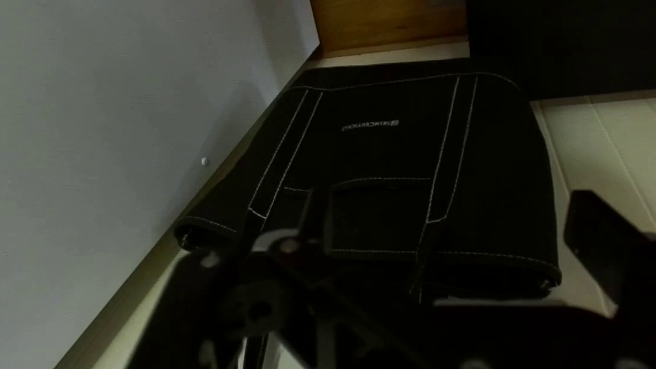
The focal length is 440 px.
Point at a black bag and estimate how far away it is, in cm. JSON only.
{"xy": [415, 134], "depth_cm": 55.5}
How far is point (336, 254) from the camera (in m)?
0.473
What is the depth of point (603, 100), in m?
0.752
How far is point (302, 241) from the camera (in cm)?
11.8
